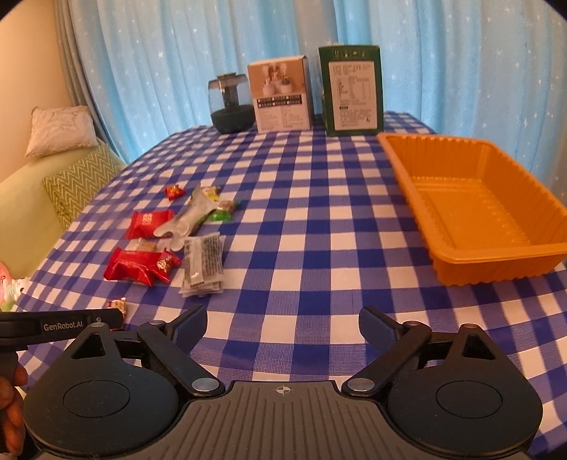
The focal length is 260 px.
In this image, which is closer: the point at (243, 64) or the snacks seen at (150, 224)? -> The snacks seen at (150, 224)
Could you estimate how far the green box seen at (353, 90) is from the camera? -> 465 mm
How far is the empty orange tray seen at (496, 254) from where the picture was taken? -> 153 mm
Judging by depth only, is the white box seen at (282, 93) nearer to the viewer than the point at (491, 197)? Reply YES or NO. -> NO
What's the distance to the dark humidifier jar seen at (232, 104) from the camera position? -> 652 mm
